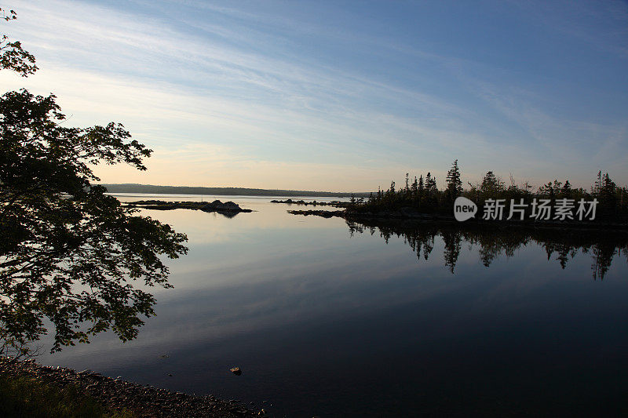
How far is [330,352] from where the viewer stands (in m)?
18.7

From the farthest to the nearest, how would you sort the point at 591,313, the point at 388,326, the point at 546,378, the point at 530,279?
the point at 530,279, the point at 591,313, the point at 388,326, the point at 546,378

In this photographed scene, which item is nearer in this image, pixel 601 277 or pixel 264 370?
pixel 264 370

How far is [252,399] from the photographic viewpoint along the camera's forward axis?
551 inches

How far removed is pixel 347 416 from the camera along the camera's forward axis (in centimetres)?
1309

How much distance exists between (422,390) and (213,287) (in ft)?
72.3

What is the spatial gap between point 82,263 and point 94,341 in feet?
28.1

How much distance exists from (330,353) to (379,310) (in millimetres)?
8745

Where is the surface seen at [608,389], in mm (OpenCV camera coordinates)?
(13135, 8046, 15477)

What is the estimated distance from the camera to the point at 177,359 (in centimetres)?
1748

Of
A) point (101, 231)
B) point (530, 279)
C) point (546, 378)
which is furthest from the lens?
point (530, 279)

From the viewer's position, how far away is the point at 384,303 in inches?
1111

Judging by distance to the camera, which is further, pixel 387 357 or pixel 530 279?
pixel 530 279

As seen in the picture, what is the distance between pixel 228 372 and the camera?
16250 mm

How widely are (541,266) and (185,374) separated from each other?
4793 centimetres

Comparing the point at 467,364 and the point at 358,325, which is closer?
the point at 467,364

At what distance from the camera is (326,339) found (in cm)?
2052

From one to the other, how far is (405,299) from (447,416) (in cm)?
1647

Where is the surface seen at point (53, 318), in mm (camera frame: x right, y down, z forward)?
(-9740, 4084, 13000)

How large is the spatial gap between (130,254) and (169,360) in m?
6.51

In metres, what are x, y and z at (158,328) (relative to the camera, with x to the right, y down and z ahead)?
(-9.82, 7.52, 21.89)

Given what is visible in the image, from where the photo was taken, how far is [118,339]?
65.2 feet

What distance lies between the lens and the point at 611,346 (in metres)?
20.6
